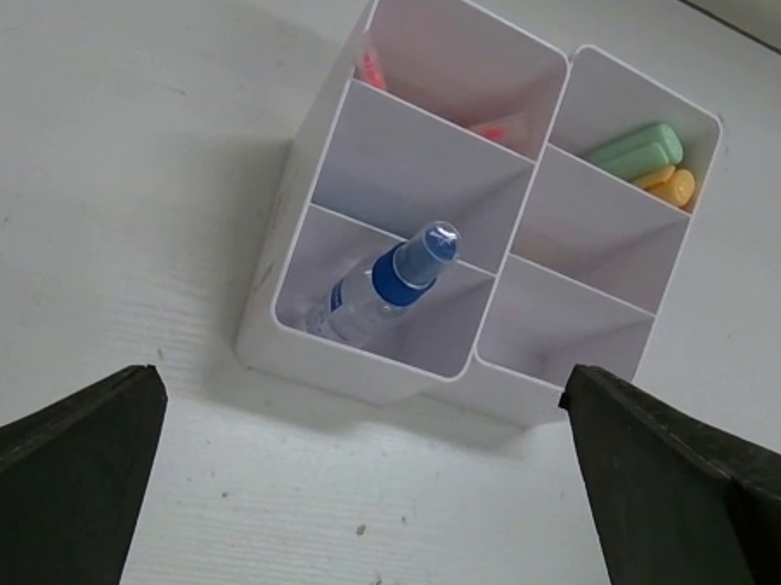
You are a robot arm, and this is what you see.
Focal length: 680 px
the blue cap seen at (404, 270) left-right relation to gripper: right
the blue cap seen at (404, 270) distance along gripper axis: 91 mm
